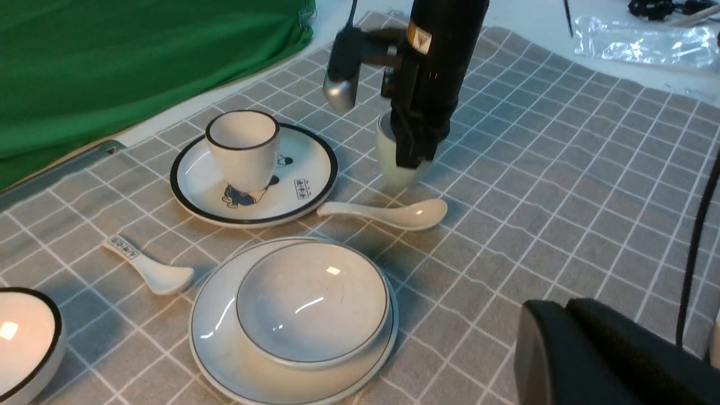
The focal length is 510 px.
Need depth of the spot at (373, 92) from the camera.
0.772 meters
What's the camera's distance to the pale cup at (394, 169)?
0.538 meters
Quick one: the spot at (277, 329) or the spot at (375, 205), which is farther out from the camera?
the spot at (375, 205)
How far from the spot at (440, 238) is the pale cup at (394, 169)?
0.091 meters
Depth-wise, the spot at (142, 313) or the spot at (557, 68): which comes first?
the spot at (142, 313)
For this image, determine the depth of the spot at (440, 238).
0.550 meters
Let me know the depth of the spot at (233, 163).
0.532 meters
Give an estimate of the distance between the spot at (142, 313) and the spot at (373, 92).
0.464 meters
